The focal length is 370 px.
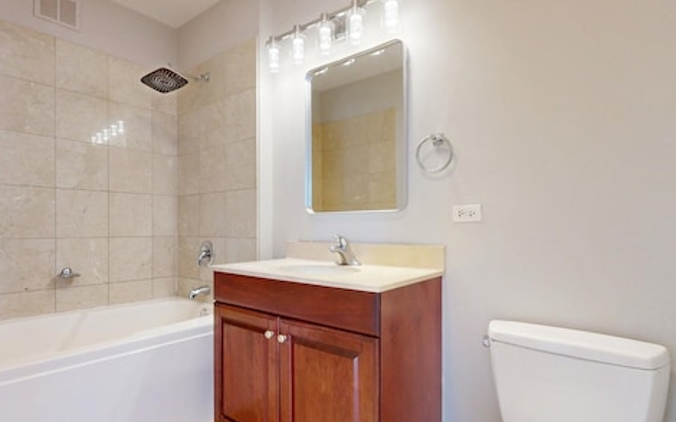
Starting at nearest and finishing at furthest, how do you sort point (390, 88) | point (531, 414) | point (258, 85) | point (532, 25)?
1. point (531, 414)
2. point (532, 25)
3. point (390, 88)
4. point (258, 85)

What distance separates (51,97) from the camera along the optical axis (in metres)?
2.12

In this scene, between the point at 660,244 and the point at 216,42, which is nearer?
the point at 660,244

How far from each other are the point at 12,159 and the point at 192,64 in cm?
131

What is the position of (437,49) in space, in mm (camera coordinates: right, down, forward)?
(418, -688, 1675)

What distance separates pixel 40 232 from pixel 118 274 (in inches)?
21.0

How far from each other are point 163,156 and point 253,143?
36.0 inches

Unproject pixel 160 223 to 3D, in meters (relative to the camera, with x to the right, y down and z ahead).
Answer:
(-1.34, 0.10, 2.65)

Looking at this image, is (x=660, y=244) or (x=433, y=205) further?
(x=433, y=205)

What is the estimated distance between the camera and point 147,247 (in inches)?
101

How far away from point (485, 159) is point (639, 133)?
0.45 meters

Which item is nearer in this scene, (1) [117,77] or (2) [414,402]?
(2) [414,402]

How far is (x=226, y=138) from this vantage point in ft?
7.85

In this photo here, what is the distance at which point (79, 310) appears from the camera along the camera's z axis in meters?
2.19

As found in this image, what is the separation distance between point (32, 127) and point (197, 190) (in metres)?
1.02

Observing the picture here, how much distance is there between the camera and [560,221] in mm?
1382

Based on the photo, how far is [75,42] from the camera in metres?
2.24

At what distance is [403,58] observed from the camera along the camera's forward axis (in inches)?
69.0

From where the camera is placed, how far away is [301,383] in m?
1.39

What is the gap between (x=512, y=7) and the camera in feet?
4.94

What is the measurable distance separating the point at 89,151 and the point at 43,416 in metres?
1.61

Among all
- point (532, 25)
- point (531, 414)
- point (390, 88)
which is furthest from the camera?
point (390, 88)

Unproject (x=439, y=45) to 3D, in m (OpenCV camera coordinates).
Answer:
(0.42, -0.70, 1.67)
